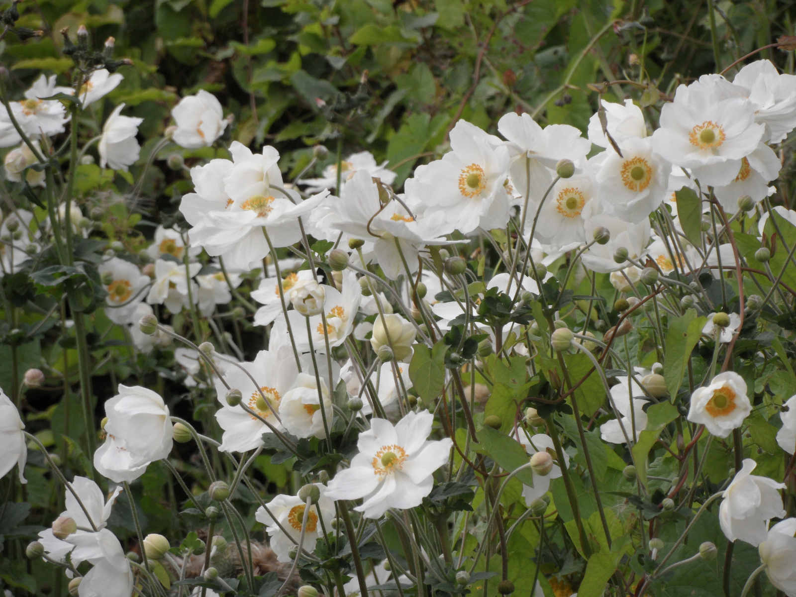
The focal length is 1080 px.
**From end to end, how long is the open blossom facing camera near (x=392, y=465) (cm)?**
7.0 centimeters

